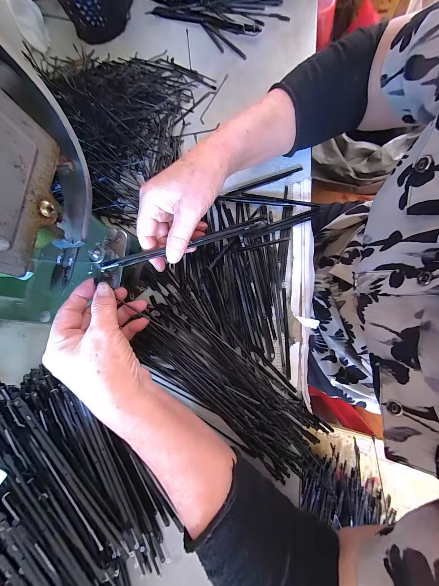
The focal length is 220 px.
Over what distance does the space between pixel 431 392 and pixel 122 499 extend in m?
0.299

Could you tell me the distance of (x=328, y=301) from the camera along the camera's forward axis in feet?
1.059

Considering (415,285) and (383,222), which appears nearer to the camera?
(415,285)

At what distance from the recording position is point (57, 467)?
0.224 metres

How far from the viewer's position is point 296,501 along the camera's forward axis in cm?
21.4

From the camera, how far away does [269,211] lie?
10.73 inches

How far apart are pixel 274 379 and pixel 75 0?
0.569 m

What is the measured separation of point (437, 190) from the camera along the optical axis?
168 millimetres

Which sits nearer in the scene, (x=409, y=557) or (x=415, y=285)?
(x=409, y=557)

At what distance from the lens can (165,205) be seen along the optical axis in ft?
0.687

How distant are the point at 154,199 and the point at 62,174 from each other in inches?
3.01

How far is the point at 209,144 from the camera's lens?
19.9cm

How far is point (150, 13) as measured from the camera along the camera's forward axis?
1.114 feet

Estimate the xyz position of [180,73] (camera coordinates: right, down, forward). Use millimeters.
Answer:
(-57, -326, 322)

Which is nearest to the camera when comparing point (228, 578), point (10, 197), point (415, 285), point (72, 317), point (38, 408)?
point (10, 197)

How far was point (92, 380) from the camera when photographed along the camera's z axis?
6.58 inches

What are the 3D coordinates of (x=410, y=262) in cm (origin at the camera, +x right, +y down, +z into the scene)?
(16.6, -2.7, 18.5)

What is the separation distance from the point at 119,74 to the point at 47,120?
0.231 m

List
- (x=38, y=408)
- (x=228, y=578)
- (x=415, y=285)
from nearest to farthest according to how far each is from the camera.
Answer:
(x=228, y=578) < (x=415, y=285) < (x=38, y=408)

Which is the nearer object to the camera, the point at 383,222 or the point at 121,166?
the point at 383,222

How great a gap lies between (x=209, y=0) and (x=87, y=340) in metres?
0.517

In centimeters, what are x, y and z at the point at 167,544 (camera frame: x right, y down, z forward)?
(-5.2, 25.4, 23.2)
